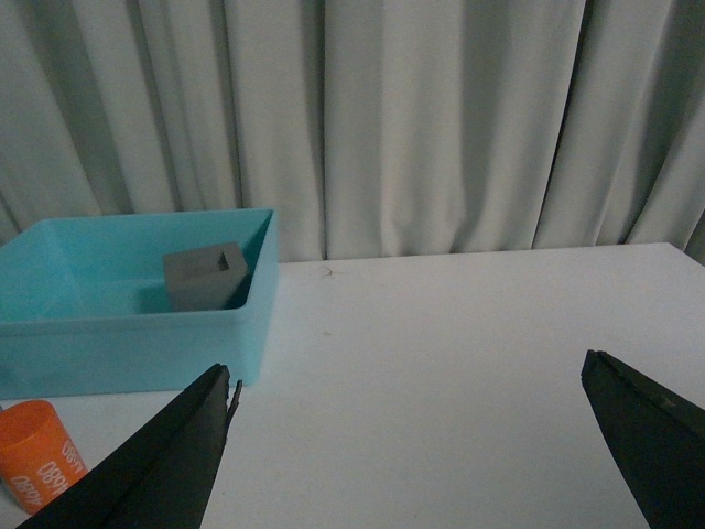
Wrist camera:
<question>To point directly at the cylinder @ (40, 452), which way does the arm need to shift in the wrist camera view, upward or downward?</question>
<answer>Down</answer>
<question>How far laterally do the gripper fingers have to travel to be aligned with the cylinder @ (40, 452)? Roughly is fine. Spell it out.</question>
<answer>Two hundred thirty-six millimetres to the left</answer>
